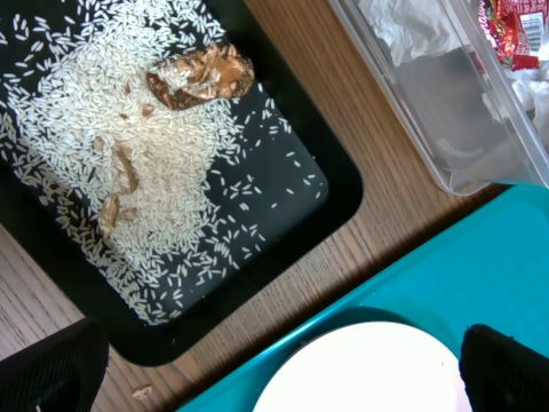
Depth of the surface at (164, 71) from the viewer, in meters? No need to be exact. Number only. -> 0.23
Identify the one closer to the camera: the surface at (412, 309) or the surface at (443, 95). -> surface at (443, 95)
Along the viewing direction, how far away is the surface at (277, 371), in meters? No need to be exact. Number only. -> 0.28
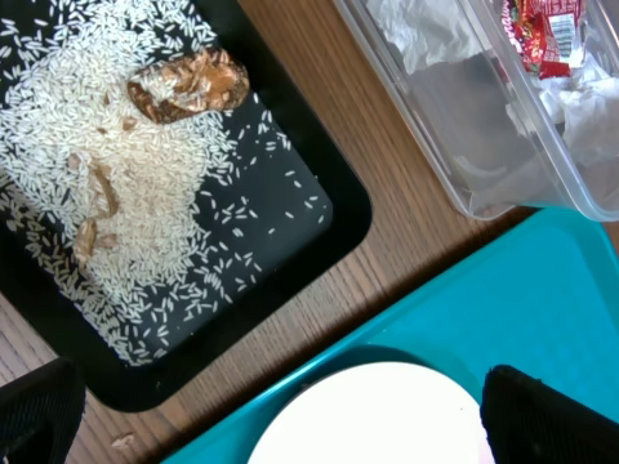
Depth of the surface at (148, 32) from the viewer, in meters? No need to be exact. Number only. -> 0.24
Along the viewing direction, how far away is the surface at (157, 237), in meters? No need to be exact. Number only. -> 0.25
